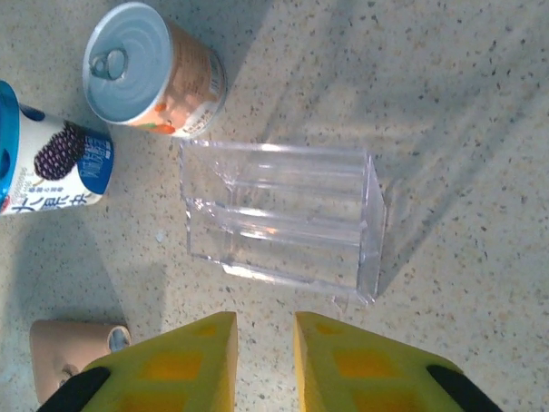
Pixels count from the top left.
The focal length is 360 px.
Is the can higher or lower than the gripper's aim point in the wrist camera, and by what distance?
The gripper-frame vertical offset from the gripper line to the can comes out to 4.8 centimeters up.

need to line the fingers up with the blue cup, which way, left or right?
To reach the blue cup, the hand has to go left.

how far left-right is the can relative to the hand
The lateral shift required before the jaws line up with the can is 6.8 centimeters to the left.

